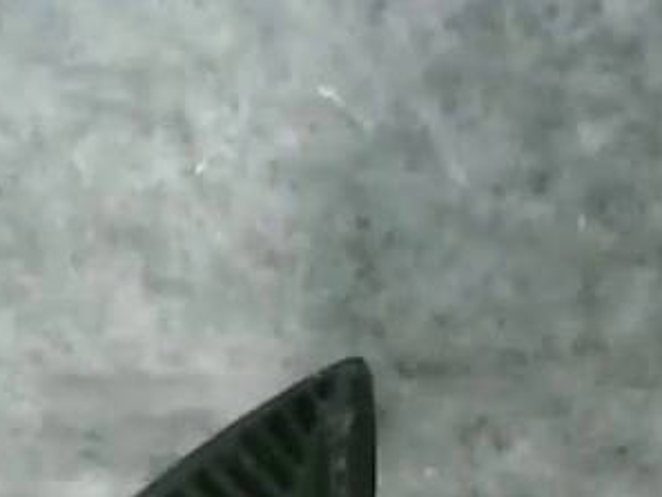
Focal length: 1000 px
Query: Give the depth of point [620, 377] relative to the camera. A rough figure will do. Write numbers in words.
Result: Twelve centimetres.
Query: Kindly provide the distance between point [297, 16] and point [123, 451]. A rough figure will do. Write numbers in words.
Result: Six centimetres.
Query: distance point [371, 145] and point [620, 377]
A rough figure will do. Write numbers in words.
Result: Four centimetres.
